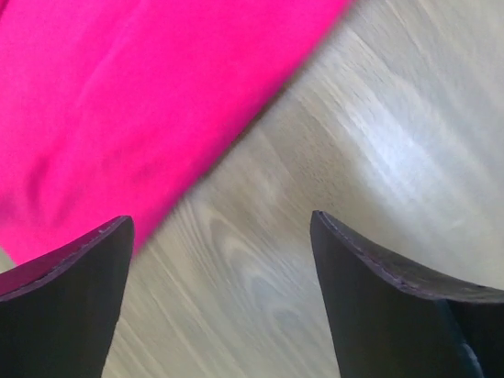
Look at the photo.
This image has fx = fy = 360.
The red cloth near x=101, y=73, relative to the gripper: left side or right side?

Pretty sure it's left.

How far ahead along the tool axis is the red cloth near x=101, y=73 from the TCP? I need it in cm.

Around 10.2 centimetres to go.

